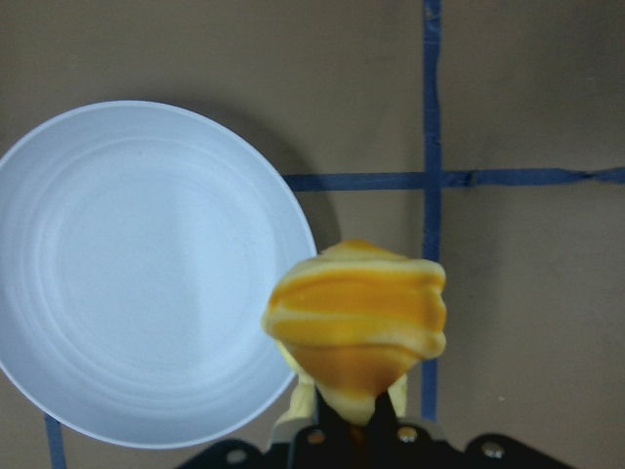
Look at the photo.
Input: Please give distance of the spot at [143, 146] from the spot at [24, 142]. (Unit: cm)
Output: The distance separating the spot at [143, 146] and the spot at [24, 142] is roughly 6 cm.
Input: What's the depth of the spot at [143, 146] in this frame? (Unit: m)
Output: From the lens, the spot at [143, 146] is about 0.26 m away.
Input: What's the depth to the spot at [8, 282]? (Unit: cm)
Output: Relative to the camera, the spot at [8, 282] sits at a depth of 27 cm.
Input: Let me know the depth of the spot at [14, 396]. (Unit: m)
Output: Looking through the camera, the spot at [14, 396] is about 0.30 m away.
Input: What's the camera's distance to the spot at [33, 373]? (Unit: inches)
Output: The distance from the camera to the spot at [33, 373] is 11 in.
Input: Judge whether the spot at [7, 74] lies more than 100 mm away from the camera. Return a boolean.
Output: True
